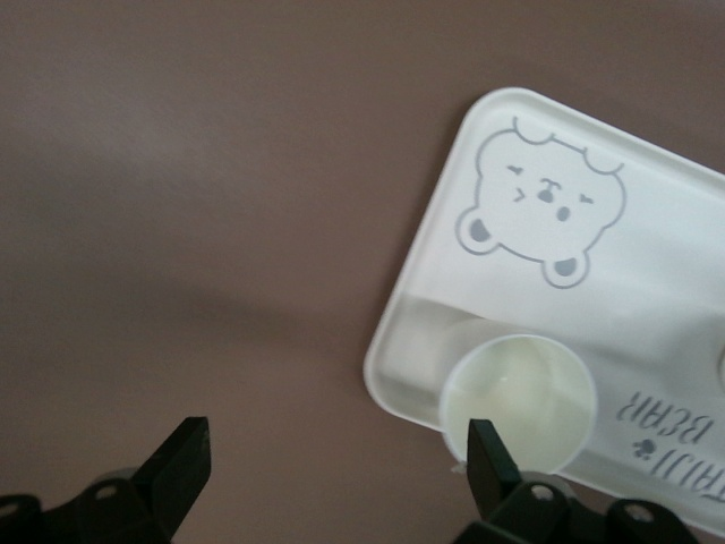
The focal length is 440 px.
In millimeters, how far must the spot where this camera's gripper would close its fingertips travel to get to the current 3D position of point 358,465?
155

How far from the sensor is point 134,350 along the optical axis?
29.1cm

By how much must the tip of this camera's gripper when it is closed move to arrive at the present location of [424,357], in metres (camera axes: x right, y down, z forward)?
(0.049, -0.009, 0.129)

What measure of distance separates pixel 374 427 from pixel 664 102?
287 mm

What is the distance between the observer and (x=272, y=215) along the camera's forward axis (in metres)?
0.28

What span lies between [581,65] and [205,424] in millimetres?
296

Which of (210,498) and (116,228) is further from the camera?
(210,498)

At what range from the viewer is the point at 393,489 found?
30.5cm

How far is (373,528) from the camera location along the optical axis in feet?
1.01

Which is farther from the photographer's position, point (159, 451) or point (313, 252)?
point (313, 252)

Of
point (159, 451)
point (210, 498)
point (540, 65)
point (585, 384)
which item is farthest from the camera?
point (210, 498)

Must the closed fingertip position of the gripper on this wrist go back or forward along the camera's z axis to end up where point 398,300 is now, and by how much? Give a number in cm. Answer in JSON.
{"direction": "forward", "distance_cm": 12.2}

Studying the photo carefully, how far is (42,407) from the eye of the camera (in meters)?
0.29

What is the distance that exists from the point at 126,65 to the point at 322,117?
0.13 m

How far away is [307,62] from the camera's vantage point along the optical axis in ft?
0.90

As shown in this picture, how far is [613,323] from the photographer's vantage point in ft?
0.97

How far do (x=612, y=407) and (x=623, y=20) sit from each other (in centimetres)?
25.4

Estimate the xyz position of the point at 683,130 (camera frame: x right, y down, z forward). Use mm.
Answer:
(207, -95, 284)

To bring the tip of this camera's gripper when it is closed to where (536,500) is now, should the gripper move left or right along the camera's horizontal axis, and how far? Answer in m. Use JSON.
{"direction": "right", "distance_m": 0.050}

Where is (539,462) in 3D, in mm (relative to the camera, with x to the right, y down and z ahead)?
(94, 101, 237)

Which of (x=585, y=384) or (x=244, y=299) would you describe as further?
(x=244, y=299)

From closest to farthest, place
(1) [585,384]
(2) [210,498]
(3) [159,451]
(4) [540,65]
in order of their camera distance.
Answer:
(3) [159,451] < (1) [585,384] < (4) [540,65] < (2) [210,498]

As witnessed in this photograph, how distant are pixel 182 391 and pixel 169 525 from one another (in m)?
0.18

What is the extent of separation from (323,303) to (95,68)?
20.4cm

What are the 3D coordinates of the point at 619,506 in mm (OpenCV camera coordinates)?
(57, 52, 98)

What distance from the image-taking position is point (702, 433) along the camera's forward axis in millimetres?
306

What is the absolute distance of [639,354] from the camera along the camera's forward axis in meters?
0.30
